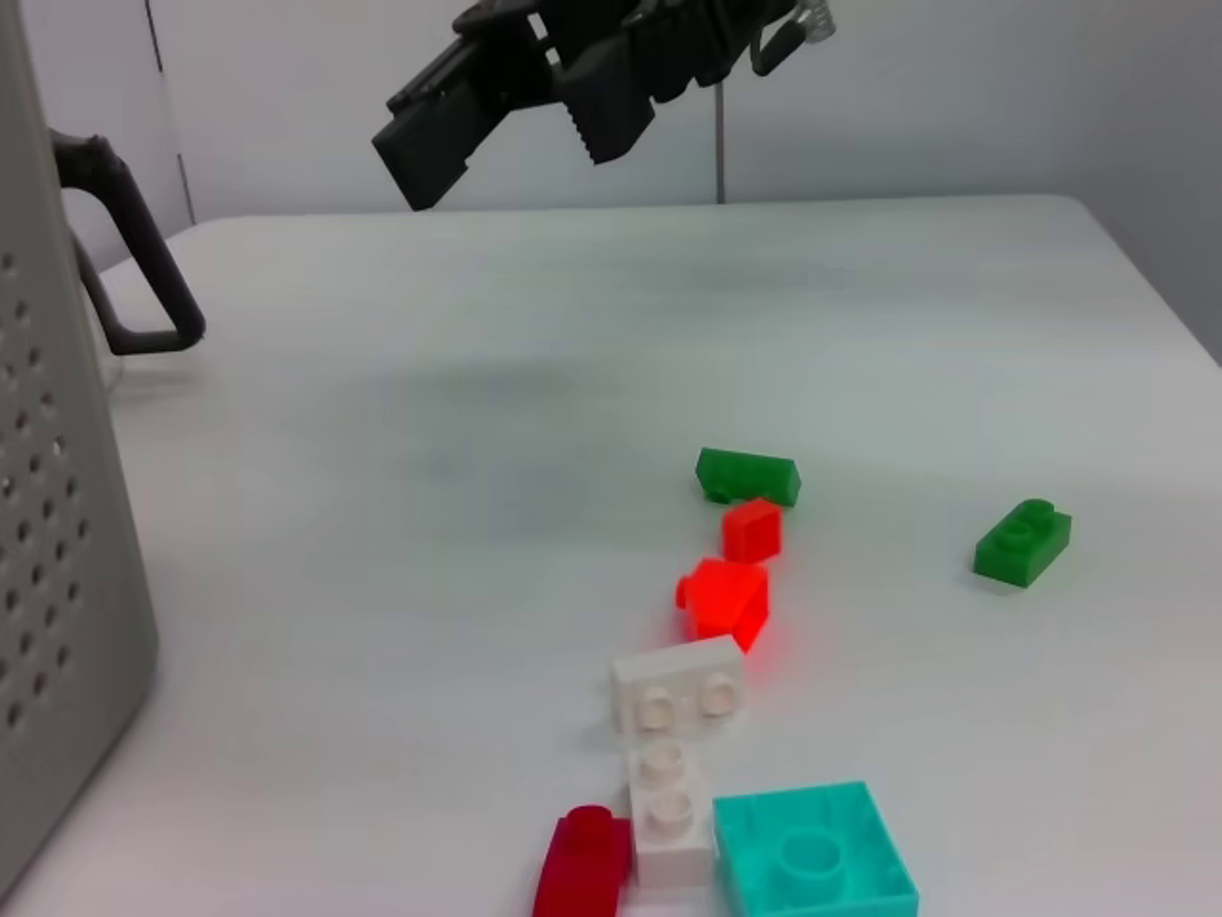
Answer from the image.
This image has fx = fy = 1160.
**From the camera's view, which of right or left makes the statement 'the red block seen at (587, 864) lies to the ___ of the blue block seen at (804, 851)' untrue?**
Right.

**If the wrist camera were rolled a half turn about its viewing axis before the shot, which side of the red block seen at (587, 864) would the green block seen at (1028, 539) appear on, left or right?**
Left.

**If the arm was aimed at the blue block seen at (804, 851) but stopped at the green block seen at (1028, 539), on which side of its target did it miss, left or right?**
Right.

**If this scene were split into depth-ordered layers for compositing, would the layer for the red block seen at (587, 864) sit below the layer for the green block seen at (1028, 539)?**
No.

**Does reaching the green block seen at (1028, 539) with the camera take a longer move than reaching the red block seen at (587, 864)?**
Yes.

